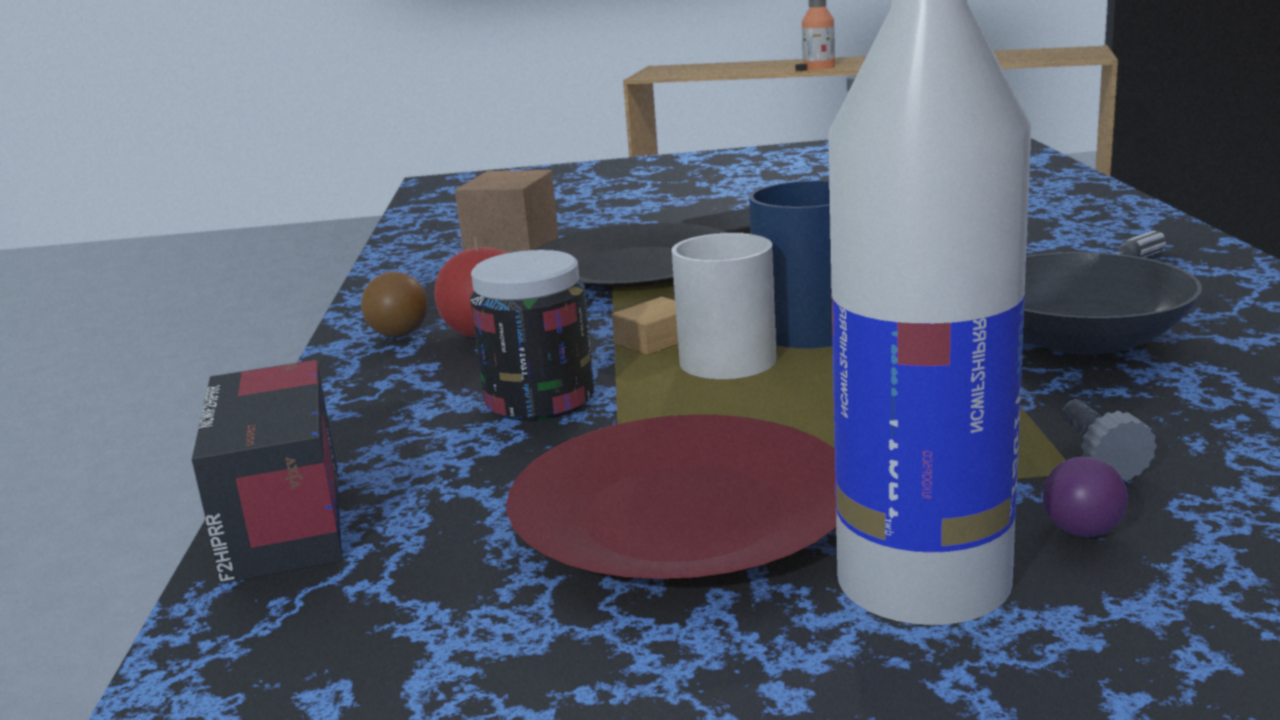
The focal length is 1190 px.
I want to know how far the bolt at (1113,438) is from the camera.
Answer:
26.9 inches.
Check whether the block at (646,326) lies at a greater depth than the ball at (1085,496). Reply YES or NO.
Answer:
YES.
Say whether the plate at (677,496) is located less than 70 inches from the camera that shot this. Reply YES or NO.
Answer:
YES.
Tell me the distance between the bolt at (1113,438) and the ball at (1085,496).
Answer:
3.2 inches.
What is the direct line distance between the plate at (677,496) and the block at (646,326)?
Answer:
9.9 inches.
